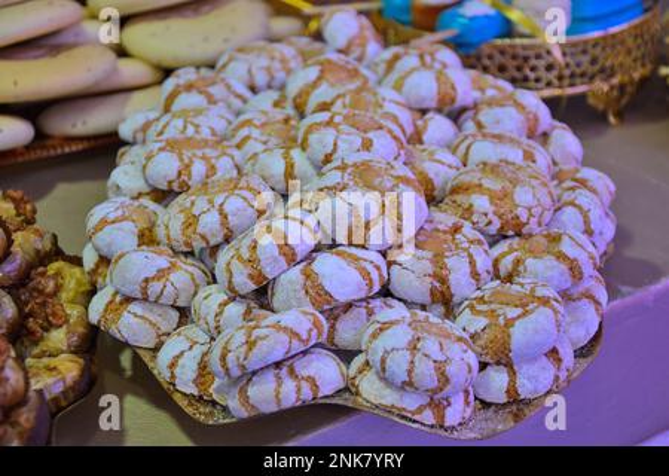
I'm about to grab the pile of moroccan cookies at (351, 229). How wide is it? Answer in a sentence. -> The physical width of the pile of moroccan cookies at (351, 229) comes out to 24 cm.
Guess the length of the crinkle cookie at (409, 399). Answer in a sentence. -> Along its longest axis, the crinkle cookie at (409, 399) measures 5 cm.
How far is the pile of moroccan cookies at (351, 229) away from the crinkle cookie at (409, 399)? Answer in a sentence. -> The actual distance between the pile of moroccan cookies at (351, 229) and the crinkle cookie at (409, 399) is close to 8 cm.
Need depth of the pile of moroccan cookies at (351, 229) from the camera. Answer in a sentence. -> The pile of moroccan cookies at (351, 229) lies at roughly 57 cm from the camera.
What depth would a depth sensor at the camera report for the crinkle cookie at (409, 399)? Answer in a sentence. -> From where the picture was taken, the crinkle cookie at (409, 399) is about 54 cm away.
